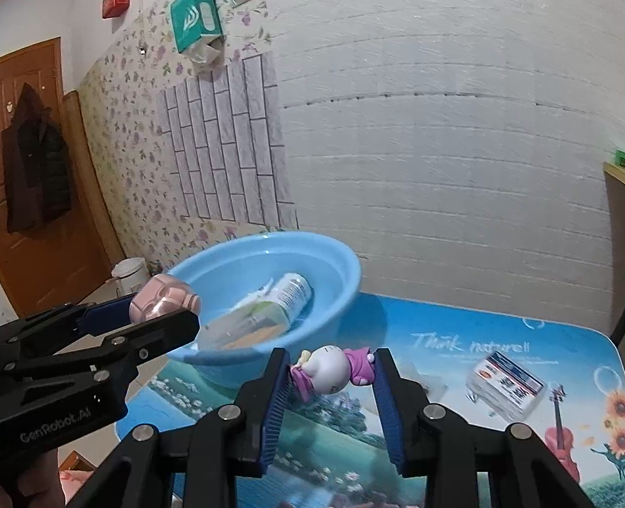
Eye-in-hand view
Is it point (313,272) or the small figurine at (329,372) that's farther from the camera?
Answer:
Point (313,272).
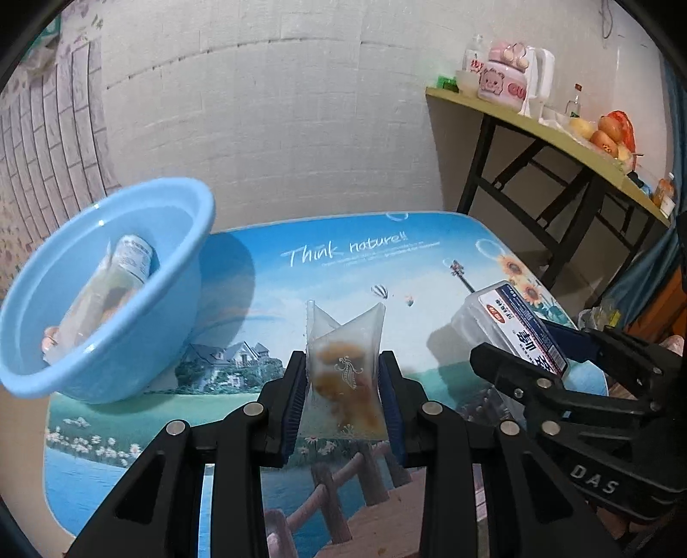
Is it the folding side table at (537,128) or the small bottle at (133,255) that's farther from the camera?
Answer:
The folding side table.
